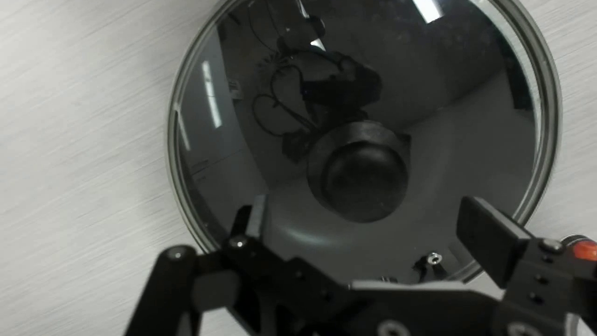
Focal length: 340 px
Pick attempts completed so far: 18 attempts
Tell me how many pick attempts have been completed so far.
So far, 18 pick attempts have been completed.
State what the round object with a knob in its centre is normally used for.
covering a pot or pan
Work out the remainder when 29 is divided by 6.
5
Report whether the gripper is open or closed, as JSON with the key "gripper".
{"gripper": "open"}
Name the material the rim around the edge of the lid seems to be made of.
metal
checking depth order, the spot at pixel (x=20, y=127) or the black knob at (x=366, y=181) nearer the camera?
Comparing how far the spot at pixel (x=20, y=127) and the black knob at (x=366, y=181) are from the camera, the nearer is the black knob at (x=366, y=181).
